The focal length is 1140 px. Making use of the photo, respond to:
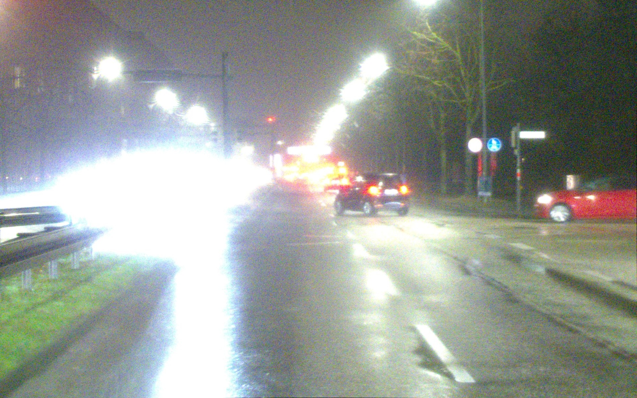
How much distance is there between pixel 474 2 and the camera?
2224 inches

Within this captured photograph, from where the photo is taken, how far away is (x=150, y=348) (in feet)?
33.4

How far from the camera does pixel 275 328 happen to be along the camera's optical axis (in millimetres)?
11415

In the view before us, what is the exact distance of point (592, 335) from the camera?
11003mm

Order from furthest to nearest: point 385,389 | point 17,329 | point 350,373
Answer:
point 17,329
point 350,373
point 385,389

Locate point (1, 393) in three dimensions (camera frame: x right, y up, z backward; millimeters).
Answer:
(-2057, -1287, -7420)

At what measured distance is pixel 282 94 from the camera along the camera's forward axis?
42.3 metres

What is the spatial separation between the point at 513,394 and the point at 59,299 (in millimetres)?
5461

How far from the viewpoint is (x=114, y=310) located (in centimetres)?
1205

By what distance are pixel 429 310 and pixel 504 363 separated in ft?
12.0

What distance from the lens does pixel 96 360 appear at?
9.42m

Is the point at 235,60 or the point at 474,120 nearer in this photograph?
the point at 235,60

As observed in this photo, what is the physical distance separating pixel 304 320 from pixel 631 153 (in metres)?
52.5

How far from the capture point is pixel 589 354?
9.95 m

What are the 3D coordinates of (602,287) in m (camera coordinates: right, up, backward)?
(3.85, -1.24, -15.26)

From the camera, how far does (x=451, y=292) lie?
48.4 ft

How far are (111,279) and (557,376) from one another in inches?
270

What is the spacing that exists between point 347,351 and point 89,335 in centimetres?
241

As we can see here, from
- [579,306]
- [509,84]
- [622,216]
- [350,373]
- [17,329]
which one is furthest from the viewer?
[509,84]

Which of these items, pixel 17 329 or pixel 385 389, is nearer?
pixel 385 389

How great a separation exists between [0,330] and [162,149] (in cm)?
3261

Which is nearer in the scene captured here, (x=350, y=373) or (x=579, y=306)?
(x=350, y=373)

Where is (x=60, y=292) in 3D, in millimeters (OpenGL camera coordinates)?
(-2743, -1038, -12192)
